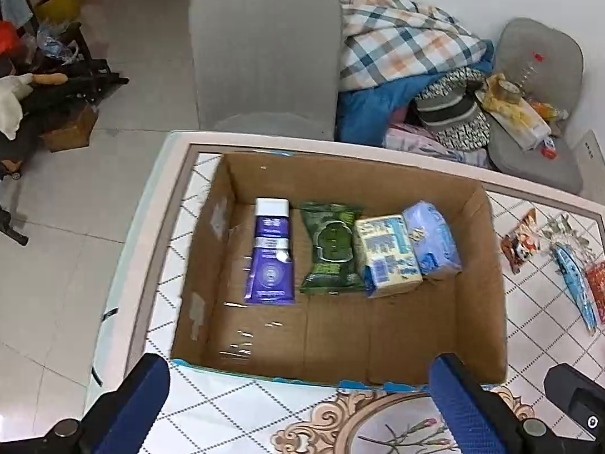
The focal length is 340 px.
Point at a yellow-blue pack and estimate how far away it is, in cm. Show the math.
Position in the image: (388, 256)
Edges: (357, 263), (412, 246)
Size in pixels = √((412 − 357)² + (263 − 246)²) = 58 px
Actual size ≈ 7.2 cm
Distance = focal length × actual size ÷ size in pixels = 340 × 7.2 ÷ 58 = 42.2 cm
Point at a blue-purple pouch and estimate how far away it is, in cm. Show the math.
Position in the image: (270, 259)
Edges: (269, 198), (269, 304)
Size in pixels = 304 − 198 = 106 px
Actual size ≈ 14.0 cm
Distance = focal length × actual size ÷ size in pixels = 340 × 14.0 ÷ 106 = 44.9 cm
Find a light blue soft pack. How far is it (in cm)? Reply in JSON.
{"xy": [434, 239], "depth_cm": 40.0}
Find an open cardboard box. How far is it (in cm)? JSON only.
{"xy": [490, 281], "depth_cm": 34.9}
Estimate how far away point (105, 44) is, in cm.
185.4
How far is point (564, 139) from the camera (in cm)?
97.9
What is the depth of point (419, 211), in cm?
41.5
